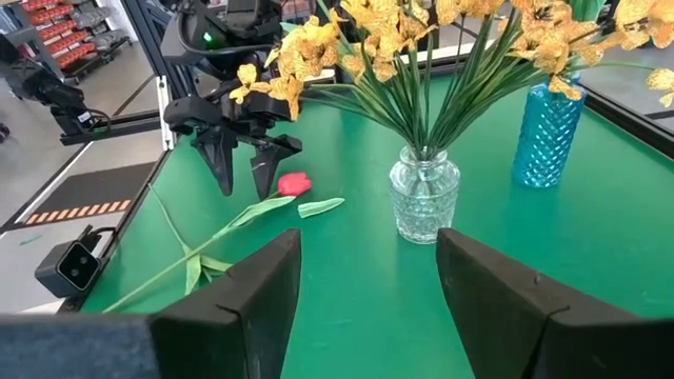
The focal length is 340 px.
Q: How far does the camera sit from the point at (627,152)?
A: approximately 454mm
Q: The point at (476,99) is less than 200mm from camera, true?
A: no
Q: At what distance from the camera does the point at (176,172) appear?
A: approximately 600mm
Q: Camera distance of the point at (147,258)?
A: approximately 439mm
